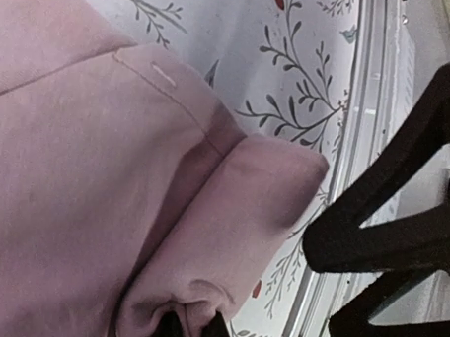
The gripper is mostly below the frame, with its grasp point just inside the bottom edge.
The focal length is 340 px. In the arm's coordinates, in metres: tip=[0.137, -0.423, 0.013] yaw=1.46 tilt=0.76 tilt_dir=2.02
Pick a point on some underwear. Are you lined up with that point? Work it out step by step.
Underwear: pixel (26, 218)
Spot straight below the gripper: (180, 316)
Error right in the picture: about -0.044 m
Error up in the picture: about 0.040 m
Picture right, in the arm's axes = (cos(yaw), sin(yaw)) = (cos(1.46), sin(1.46)) = (0.111, 0.994)
Picture up, in the arm's axes = (-sin(yaw), cos(yaw)) = (-0.994, 0.111)
Move = error right * picture right + error up * picture up = -0.044 * (0.111, 0.994) + 0.040 * (-0.994, 0.111) = (-0.045, -0.039) m
Goal = tip + move = (0.137, -0.423) + (-0.045, -0.039) = (0.092, -0.462) m
Distance to move = sqrt((-0.045)^2 + (-0.039)^2) = 0.060 m
Lined up (within 0.02 m)? 0.060 >= 0.02, so no
